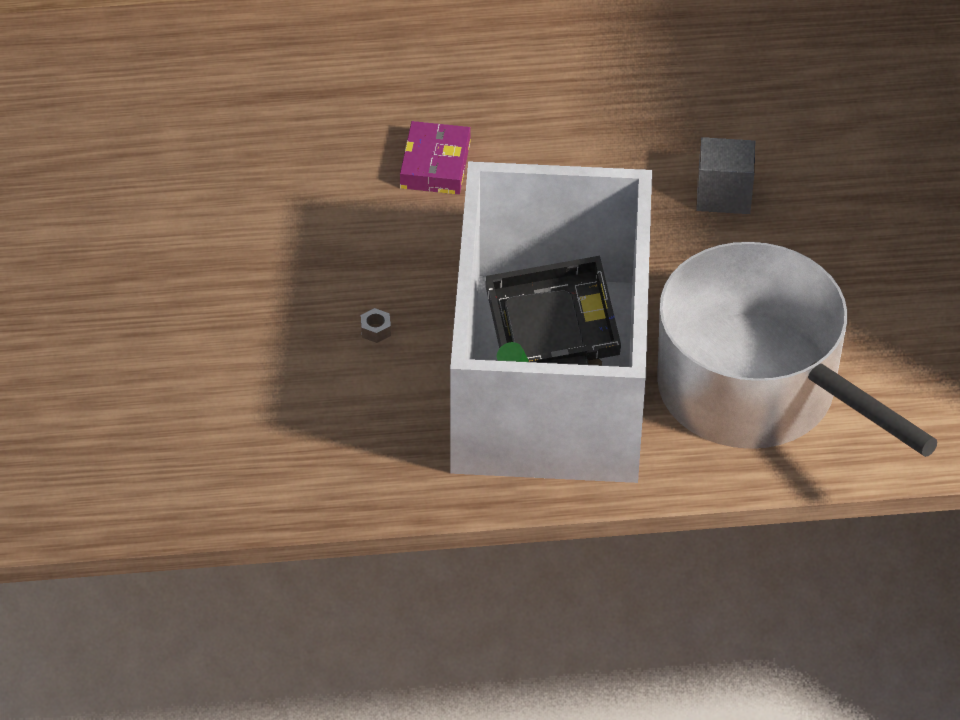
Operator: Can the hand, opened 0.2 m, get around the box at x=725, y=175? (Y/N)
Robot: Y
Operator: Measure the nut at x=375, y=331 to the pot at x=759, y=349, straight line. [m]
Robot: 0.42 m
